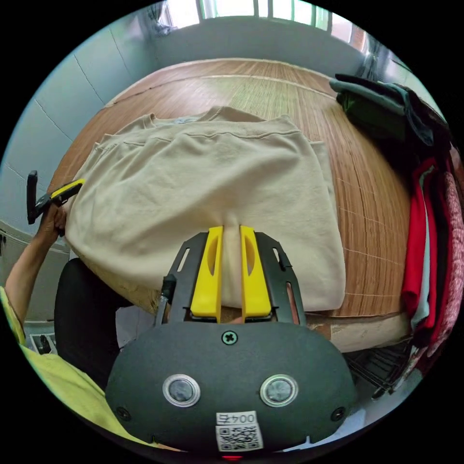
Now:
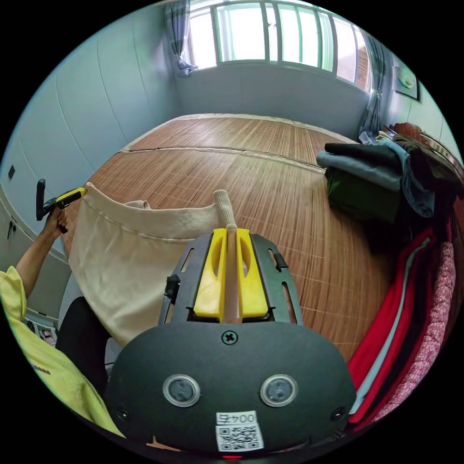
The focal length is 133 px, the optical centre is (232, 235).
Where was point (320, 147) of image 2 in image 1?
[324, 83]
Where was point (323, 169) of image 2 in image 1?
[334, 96]
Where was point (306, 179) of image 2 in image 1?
[322, 99]
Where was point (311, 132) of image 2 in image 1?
[311, 73]
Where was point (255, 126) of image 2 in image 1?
[253, 64]
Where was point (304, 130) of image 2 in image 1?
[304, 72]
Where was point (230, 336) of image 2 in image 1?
on the gripper
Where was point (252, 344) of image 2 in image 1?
on the gripper
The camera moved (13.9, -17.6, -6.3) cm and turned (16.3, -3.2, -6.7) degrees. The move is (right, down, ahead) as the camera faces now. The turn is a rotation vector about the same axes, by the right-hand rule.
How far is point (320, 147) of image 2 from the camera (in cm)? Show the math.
Match in image 1: (324, 83)
Lens distortion: too large to triangulate
Estimated depth ≈ 63.1 cm
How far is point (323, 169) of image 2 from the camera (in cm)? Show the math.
Match in image 1: (334, 96)
Lens distortion: too large to triangulate
Estimated depth ≈ 50.1 cm
